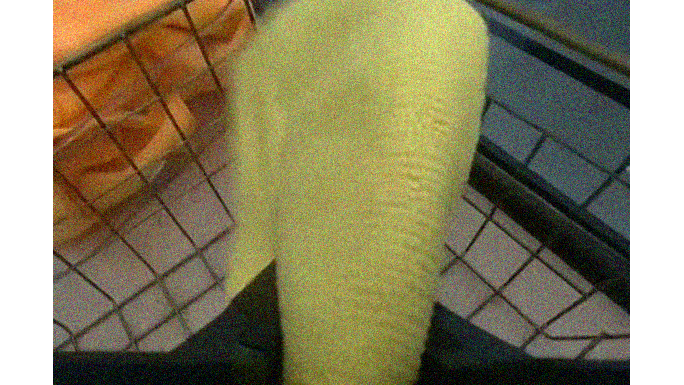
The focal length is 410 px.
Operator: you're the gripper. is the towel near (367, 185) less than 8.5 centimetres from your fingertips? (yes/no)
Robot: yes
